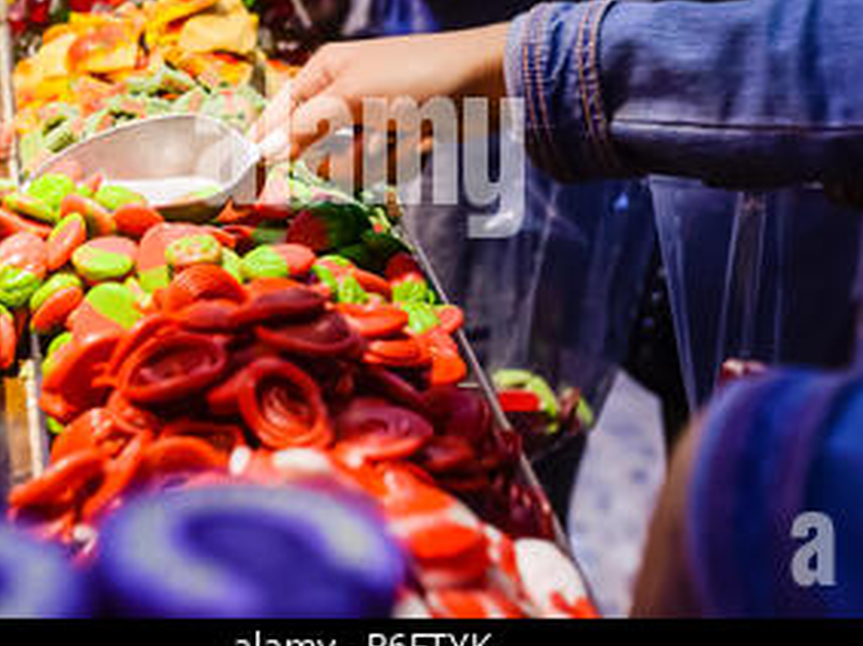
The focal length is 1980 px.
At what distance from the camera does the white plastic scoop at (172, 163) appear? Round it. Write numbers in words. -> One hundred thirteen centimetres.
